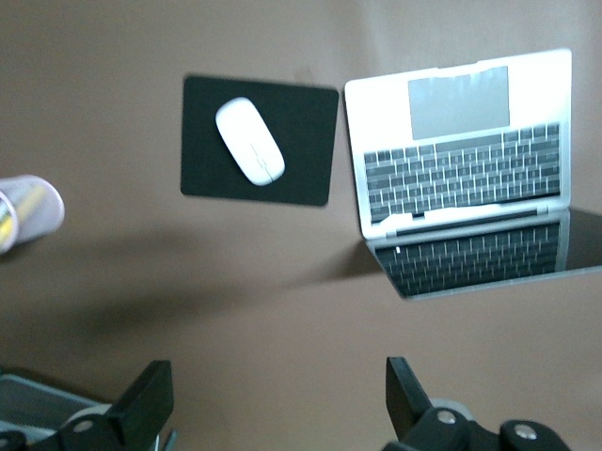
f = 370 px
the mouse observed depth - 19 inches
